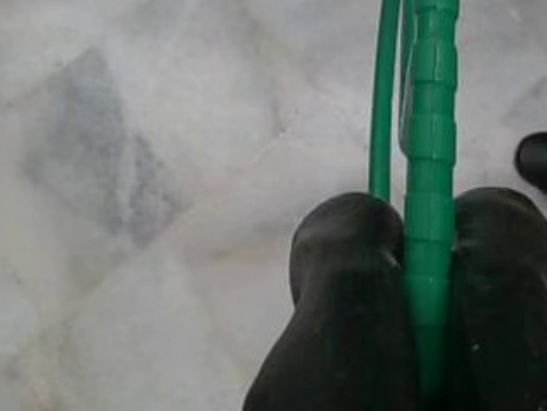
Input: What's the distance to the spot at pixel column 135, row 328 from the camera position? Measure in mm. Format: JSON
Output: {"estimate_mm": 794}
Input: Give an estimate of the distance between the spot at pixel column 113, row 311 and the spot at pixel column 423, row 104. Measure in mm. Format: JSON
Output: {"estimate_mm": 757}
Input: Kindly provide the distance between the spot at pixel column 138, row 84 and the spot at pixel column 7, row 138. Measure in mm. Format: JSON
Output: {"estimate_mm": 170}
Input: More than 1000 millimetres between the camera and the spot at pixel column 331, row 150? Format: JSON
Output: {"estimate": false}
Input: what is distance of the spot at pixel column 113, row 311 to the camera
Measure in mm. Format: JSON
Output: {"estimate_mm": 802}
Input: Report the depth value at the spot at pixel column 7, row 138. Measure in mm. Format: JSON
Output: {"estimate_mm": 865}
